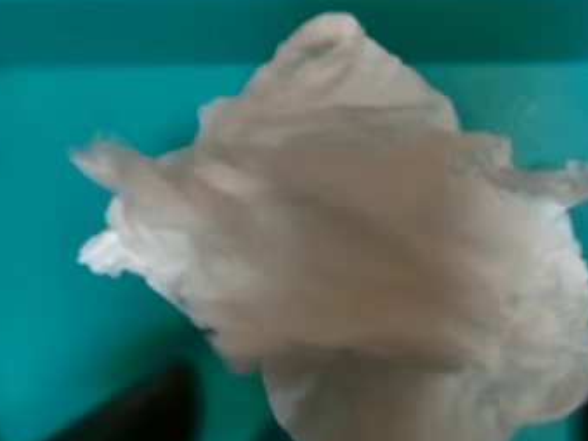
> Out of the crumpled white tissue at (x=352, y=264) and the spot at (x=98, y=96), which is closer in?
The crumpled white tissue at (x=352, y=264).
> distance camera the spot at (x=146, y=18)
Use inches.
Approximately 4.2 inches.
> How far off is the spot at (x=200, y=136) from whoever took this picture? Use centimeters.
Approximately 9.9 centimeters.
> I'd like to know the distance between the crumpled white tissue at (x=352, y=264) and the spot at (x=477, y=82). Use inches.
Approximately 1.8 inches.
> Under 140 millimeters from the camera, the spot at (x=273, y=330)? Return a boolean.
True
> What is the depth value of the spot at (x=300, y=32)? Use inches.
Approximately 3.7 inches.
